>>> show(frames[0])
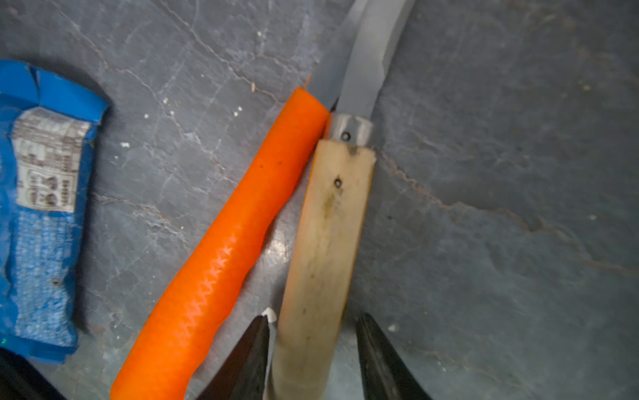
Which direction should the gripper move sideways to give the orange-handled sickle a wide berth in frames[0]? right
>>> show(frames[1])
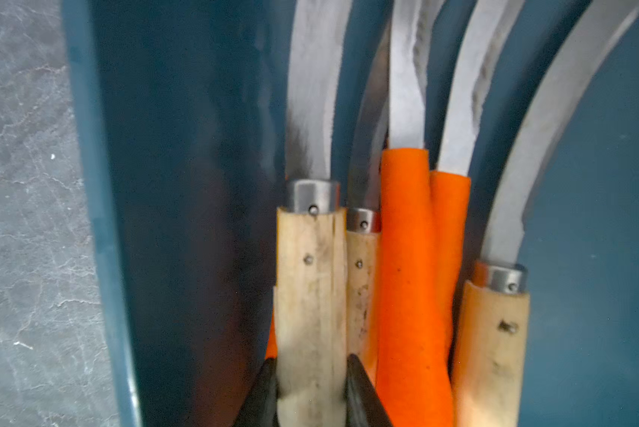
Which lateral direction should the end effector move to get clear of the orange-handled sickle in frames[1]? left
